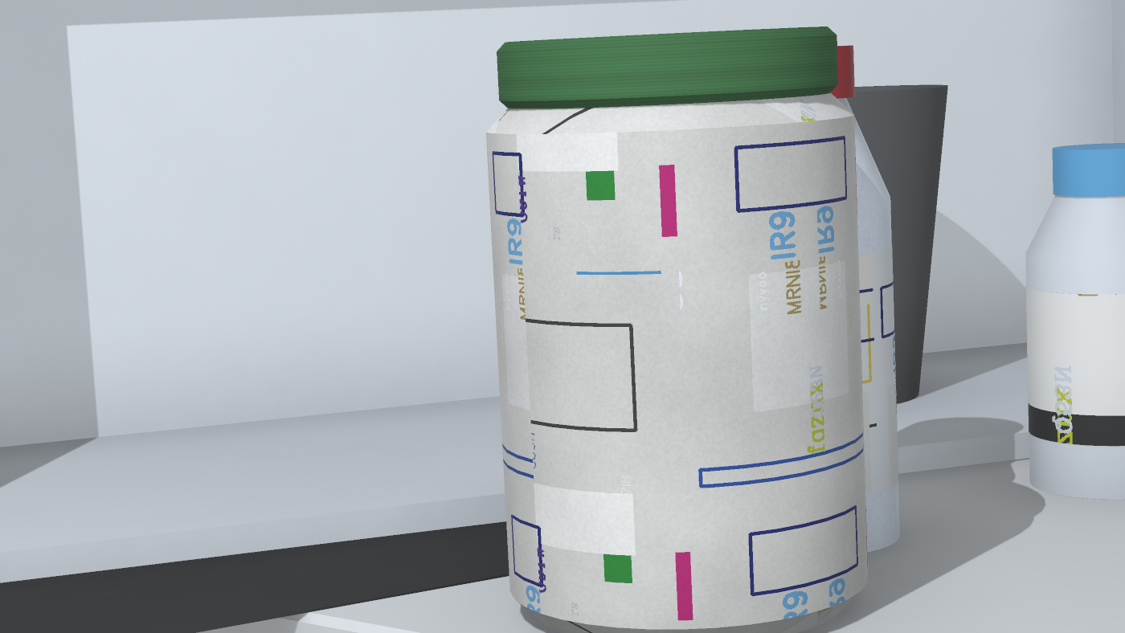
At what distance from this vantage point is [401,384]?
728 millimetres

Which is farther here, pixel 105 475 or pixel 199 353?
pixel 199 353

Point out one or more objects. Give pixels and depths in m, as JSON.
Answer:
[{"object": "jar", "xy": [679, 331], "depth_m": 0.434}]

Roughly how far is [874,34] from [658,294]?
1.201 feet

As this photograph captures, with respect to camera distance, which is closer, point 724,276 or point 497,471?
point 724,276

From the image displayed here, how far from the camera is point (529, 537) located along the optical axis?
0.461 m

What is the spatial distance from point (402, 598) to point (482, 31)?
0.916ft

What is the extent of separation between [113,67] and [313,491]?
0.180 m

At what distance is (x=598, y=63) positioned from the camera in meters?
0.434

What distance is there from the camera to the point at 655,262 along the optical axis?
1.420 ft

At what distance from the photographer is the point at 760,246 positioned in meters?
0.435

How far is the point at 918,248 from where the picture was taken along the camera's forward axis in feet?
2.229

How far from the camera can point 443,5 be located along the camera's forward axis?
0.719 meters

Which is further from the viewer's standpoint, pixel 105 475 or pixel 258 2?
pixel 258 2

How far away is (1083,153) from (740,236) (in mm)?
175

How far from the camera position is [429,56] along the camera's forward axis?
719mm

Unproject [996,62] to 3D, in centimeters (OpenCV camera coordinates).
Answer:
(16.6, -9.7, 78.9)

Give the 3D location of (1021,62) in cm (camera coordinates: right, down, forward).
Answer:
(17.7, -9.8, 79.3)
